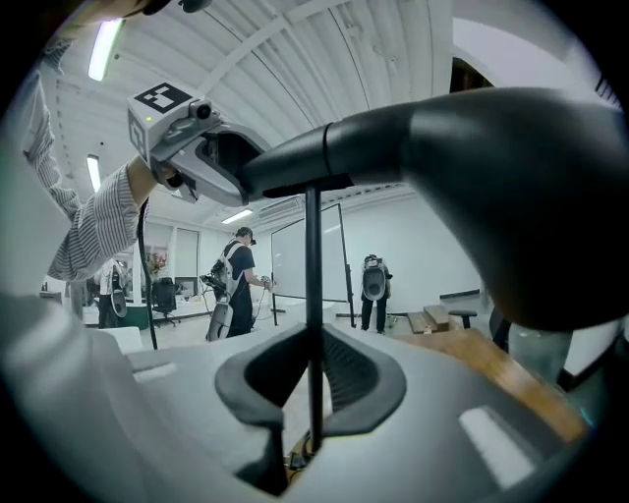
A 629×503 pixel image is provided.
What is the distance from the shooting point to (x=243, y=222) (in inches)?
172.21

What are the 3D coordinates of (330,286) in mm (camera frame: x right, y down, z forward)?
(135, 335, 1356)

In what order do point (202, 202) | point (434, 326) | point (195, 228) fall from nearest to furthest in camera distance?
point (434, 326)
point (202, 202)
point (195, 228)

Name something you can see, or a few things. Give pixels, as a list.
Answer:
- thin upright lamp stem (313, 296)

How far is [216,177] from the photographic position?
0.11 metres

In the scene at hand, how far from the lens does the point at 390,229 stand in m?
3.09

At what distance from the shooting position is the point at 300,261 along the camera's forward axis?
1668 millimetres

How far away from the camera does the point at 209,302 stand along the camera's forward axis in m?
3.57

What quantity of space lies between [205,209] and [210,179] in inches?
175.94

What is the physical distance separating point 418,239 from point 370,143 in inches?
136.56

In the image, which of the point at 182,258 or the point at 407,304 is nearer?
the point at 407,304

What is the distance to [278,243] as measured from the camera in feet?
6.55

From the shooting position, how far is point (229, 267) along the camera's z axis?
4.552 ft

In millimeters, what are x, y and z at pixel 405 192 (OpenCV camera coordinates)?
(1862, -1223, 2709)

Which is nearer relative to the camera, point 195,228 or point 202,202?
point 202,202

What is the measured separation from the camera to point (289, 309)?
10.728 ft

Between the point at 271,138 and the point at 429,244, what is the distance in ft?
11.37

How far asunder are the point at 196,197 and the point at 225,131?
107 mm
